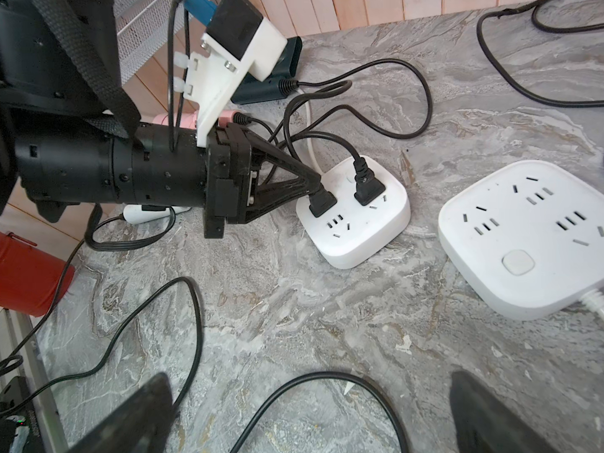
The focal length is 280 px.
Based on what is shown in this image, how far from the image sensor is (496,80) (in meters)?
0.31

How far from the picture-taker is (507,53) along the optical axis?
32.7 cm

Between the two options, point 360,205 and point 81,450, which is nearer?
point 81,450

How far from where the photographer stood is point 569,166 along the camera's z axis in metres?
0.23

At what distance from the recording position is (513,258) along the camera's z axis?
187 mm

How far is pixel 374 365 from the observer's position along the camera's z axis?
22.0 centimetres

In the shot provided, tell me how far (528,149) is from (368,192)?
0.15 m

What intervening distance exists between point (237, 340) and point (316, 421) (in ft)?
0.35

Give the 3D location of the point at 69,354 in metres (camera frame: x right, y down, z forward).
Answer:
(-0.316, 0.163, 0.393)

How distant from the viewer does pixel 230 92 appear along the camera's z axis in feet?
0.63

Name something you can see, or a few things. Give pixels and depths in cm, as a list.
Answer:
- black plug (321, 204): 28.0 cm
- grey marble worktop (319, 312): 26.4 cm
- plugged power strip (355, 237): 25.5 cm

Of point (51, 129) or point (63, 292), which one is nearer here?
point (51, 129)

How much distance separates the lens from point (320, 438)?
0.21 meters

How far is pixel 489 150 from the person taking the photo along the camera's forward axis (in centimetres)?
27.2

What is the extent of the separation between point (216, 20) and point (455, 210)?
8.39 inches

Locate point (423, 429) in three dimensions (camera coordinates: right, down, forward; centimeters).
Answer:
(8.3, 12.8, 18.6)

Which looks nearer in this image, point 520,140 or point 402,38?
point 520,140

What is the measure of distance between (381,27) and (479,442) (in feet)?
1.86
